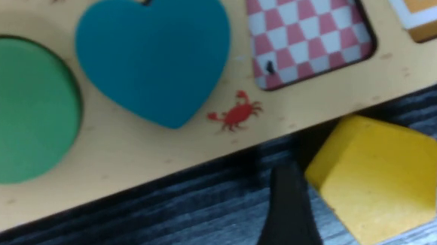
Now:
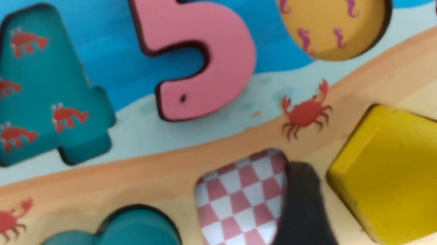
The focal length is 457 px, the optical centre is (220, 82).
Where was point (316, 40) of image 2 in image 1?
out of view
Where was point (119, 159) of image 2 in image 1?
out of view
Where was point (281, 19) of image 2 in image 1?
out of view
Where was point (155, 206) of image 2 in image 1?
out of view
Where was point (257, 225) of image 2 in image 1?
[299, 19]
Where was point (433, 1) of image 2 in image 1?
out of view
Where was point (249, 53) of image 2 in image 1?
out of view
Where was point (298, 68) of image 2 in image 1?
out of view
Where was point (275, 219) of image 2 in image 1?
[318, 13]
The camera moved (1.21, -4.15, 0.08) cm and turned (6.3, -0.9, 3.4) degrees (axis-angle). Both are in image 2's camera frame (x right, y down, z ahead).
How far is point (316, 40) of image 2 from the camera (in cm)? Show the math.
Same point in image 1: out of view, so can't triangulate
Depth by eye ≈ 11.8 cm
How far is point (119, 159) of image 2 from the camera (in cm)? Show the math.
Same point in image 1: out of view, so can't triangulate
Depth by eye ≈ 10.9 cm
